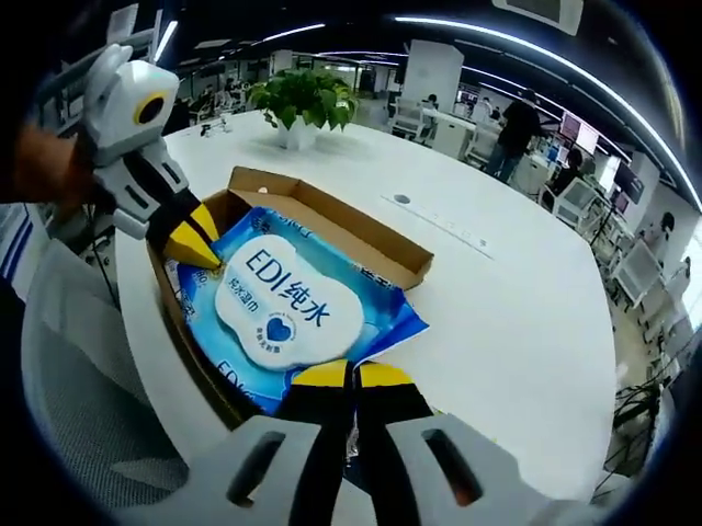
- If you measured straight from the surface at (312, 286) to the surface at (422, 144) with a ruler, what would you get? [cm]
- The distance is about 344.5 centimetres.
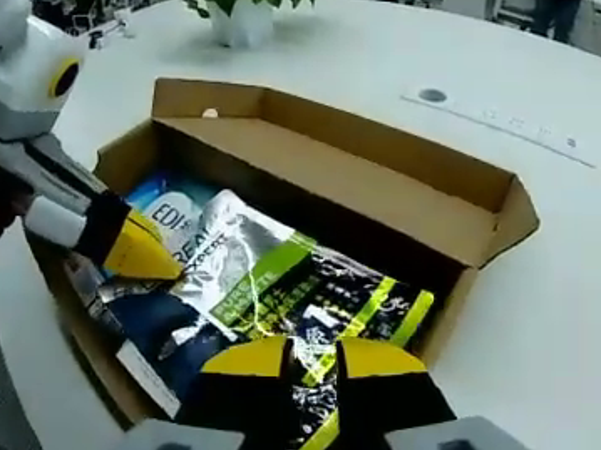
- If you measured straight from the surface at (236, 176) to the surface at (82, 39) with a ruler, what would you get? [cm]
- The distance is about 149.0 centimetres.
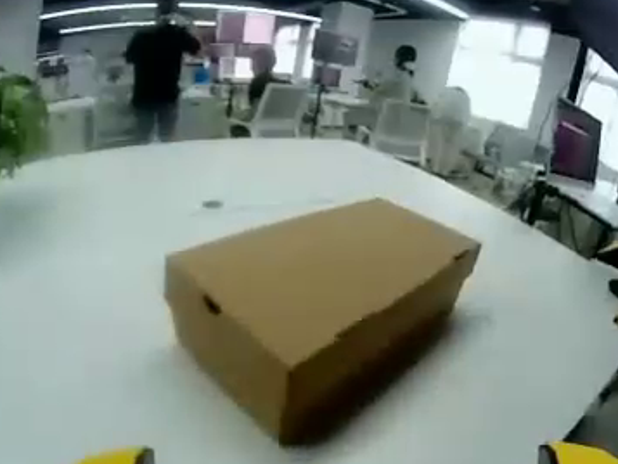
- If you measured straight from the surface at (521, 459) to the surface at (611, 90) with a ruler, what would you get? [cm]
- The distance is about 514.7 centimetres.
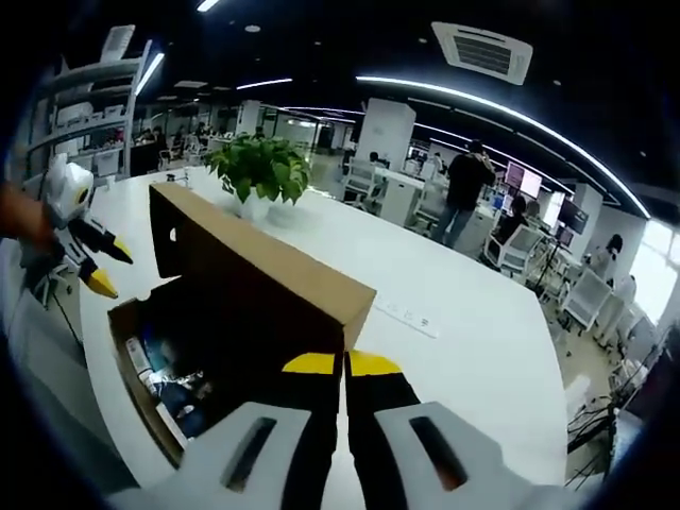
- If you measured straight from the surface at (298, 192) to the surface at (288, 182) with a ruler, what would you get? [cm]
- The distance is about 5.3 centimetres.
